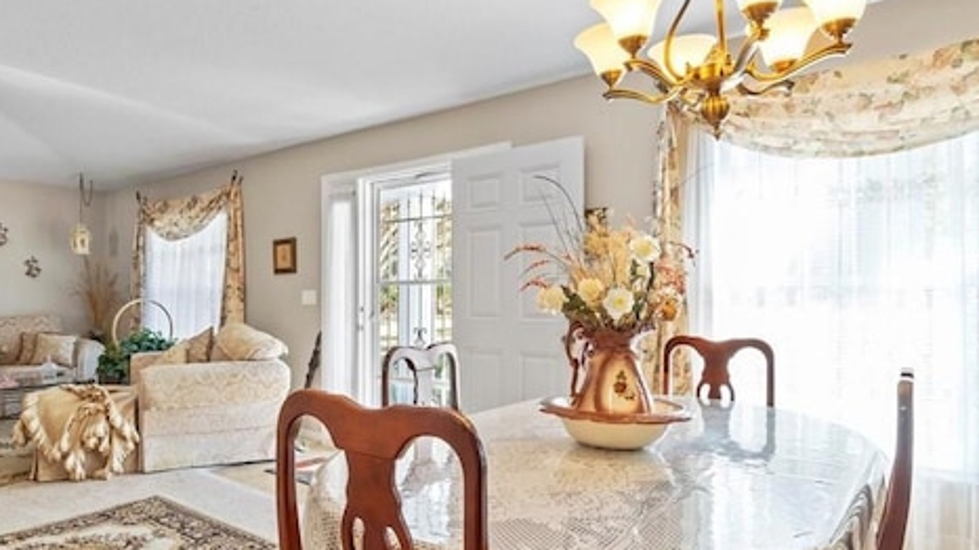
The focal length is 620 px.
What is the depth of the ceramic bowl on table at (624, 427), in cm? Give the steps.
Opposite edges: (540, 411), (690, 413)
Actual size ~ 36.9 cm
Size in the image = sqrt((690 - 540)**2 + (413 - 411)**2) = 150 px
Distance from the camera = focal length * actual size / size in the image = 620 * 36.9 / 150 = 152.5 cm
